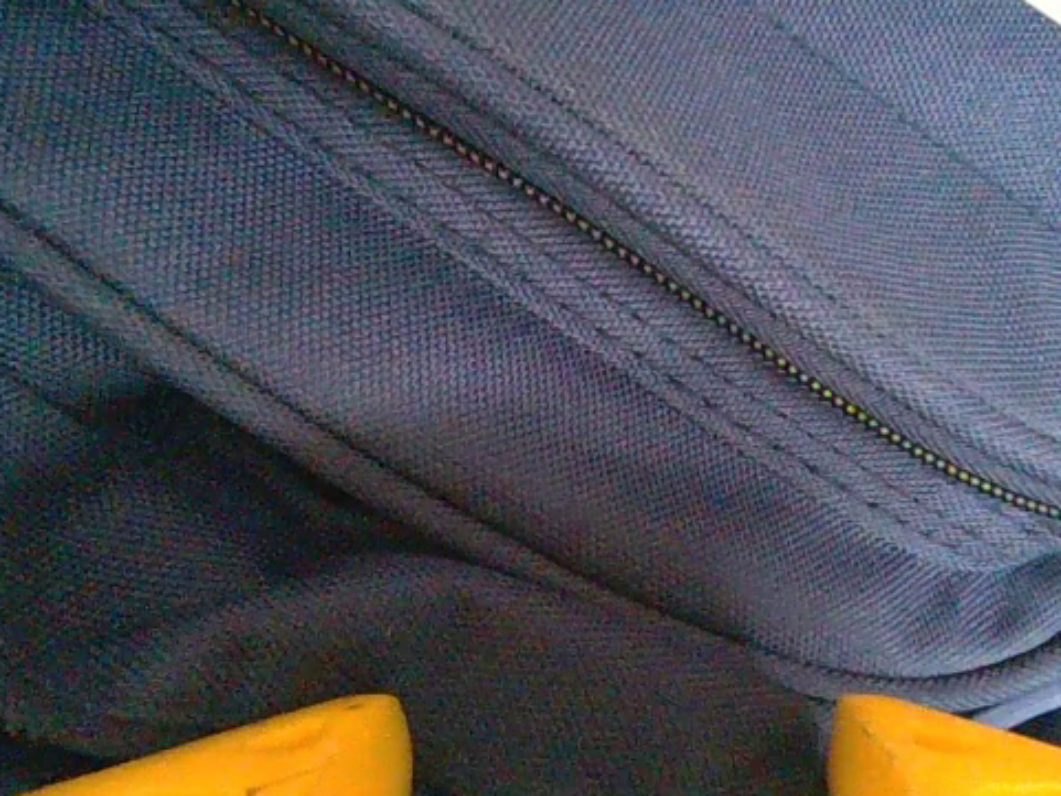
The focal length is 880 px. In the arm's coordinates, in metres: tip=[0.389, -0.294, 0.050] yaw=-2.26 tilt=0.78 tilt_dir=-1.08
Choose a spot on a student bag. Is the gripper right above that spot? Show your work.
Student bag: pixel (625, 550)
Going straight down, the gripper lands at: (593, 732)
Offset right in the image ≈ 0.003 m
Offset up in the image ≈ 0.020 m
Image right, in the arm's axes = (cos(yaw), sin(yaw)) = (cos(-2.26), sin(-2.26)) = (-0.636, -0.772)
Image up, in the arm's axes = (-sin(yaw), cos(yaw)) = (0.772, -0.636)
Move = offset right * image right + offset up * image up = 0.003 * (-0.636, -0.772) + 0.020 * (0.772, -0.636) = (0.014, -0.015) m
New position = tip + move = (0.389, -0.294) + (0.014, -0.015) = (0.403, -0.309) m
Length of the move = sqrt(0.014^2 + (-0.015)^2) = 0.021 m
Lined up (within 0.02 m)? 0.021 >= 0.02, so no
